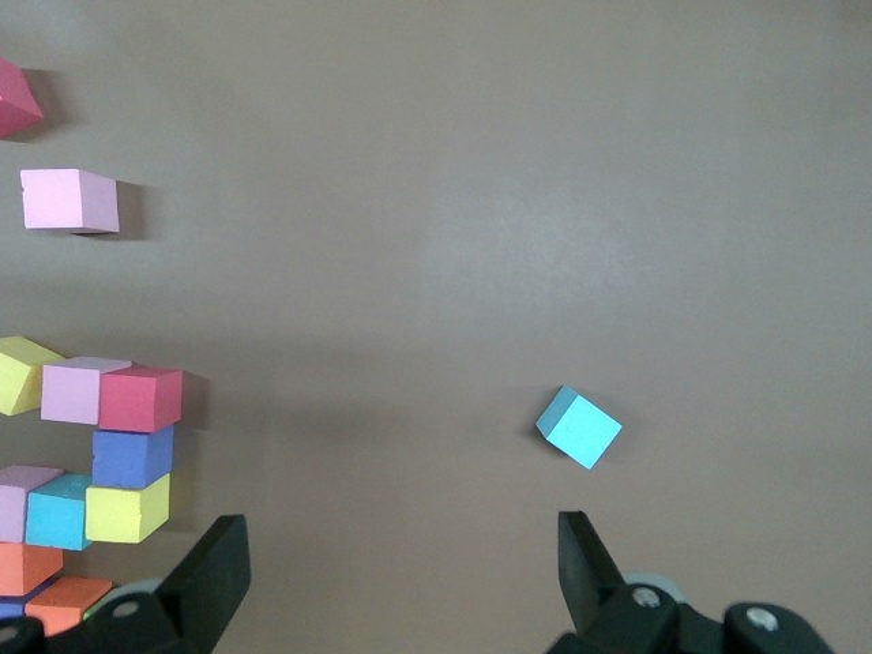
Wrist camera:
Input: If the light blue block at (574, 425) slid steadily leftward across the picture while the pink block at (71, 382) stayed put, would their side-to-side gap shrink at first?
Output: yes
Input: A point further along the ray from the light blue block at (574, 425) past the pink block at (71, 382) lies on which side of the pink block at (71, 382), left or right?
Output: left
